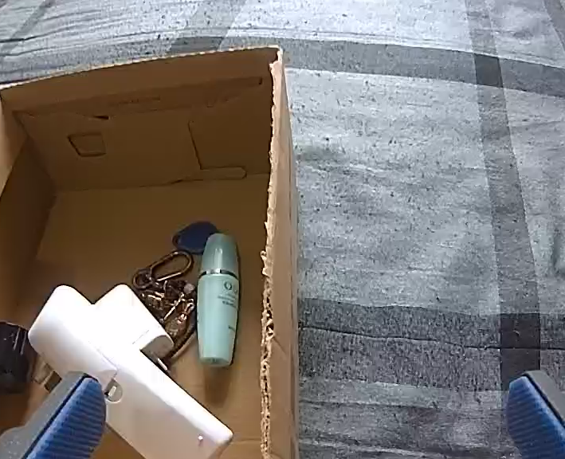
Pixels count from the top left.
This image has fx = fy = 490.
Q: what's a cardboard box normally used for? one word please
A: storage
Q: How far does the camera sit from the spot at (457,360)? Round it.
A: 28 centimeters.
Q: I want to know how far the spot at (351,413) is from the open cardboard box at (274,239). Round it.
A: I'd say 12 centimeters.
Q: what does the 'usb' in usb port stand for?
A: universal serial bus
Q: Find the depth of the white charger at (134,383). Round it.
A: Maybe 25 centimeters.
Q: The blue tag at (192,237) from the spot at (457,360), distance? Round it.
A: That's roughly 20 centimeters.
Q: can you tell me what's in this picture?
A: an open cardboard box on grey checked fabric, holding a few small things like a teal bottle, a white plastic device and some metal clips with a blue tag, with blue gripper tips at the edges.
